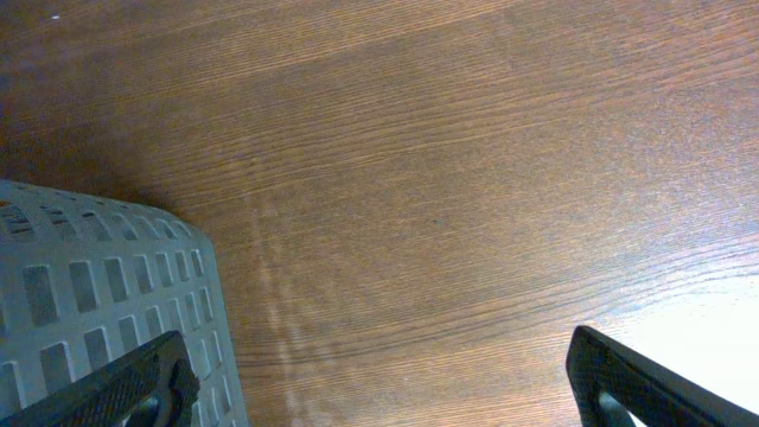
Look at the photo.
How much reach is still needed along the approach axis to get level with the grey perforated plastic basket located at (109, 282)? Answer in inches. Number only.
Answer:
4.0
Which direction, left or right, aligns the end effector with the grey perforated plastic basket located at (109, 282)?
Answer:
left
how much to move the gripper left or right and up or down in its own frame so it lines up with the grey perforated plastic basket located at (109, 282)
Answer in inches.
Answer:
left by 5.9, then down by 2.2
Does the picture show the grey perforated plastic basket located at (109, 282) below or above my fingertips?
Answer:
above
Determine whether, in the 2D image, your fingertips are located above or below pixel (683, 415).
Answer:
above
